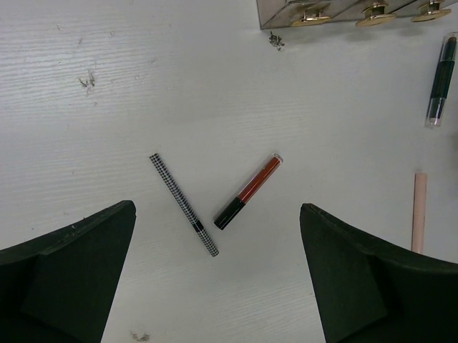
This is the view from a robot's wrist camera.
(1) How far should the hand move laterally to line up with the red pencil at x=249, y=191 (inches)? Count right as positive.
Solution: 1.2
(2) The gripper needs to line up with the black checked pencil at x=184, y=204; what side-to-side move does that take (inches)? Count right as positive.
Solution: -1.5
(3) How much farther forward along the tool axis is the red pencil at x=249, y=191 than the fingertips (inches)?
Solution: 3.9
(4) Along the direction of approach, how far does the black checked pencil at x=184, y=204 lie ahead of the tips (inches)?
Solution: 3.2
